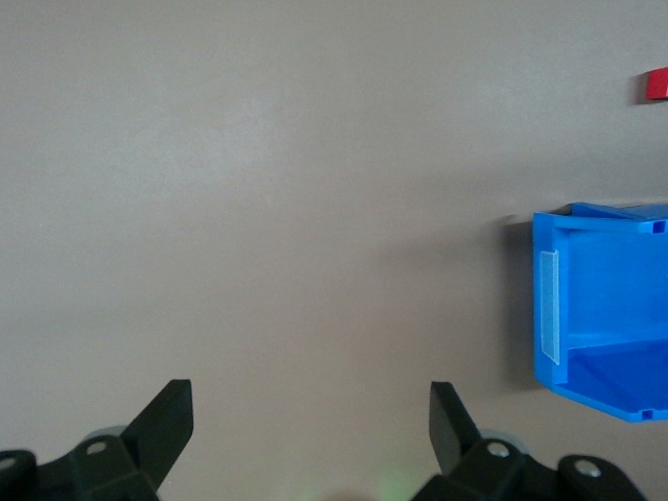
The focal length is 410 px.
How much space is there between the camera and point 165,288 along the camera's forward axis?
591mm

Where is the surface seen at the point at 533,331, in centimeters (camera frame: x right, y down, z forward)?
(29.4, 11.4, 60.1)

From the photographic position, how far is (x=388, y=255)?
0.580m

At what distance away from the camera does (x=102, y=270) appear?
1.923 ft

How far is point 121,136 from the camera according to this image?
1.785ft

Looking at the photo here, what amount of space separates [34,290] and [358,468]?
569 millimetres

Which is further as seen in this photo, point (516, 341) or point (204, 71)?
point (516, 341)

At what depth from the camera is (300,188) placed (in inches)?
22.09

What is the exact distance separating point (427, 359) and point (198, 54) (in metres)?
0.534

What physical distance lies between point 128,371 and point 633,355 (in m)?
0.759

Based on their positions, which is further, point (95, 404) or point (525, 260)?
point (95, 404)

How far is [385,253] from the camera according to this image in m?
0.580

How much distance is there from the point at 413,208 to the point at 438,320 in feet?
0.566

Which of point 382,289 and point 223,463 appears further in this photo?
point 223,463

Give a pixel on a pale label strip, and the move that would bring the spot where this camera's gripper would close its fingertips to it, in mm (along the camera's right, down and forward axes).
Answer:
(548,306), offset (294, 7, 376)

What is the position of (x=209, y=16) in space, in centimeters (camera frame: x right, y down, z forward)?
(-16.3, -30.5, 51.2)

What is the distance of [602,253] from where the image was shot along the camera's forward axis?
57.6cm

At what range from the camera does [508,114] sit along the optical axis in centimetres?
53.4
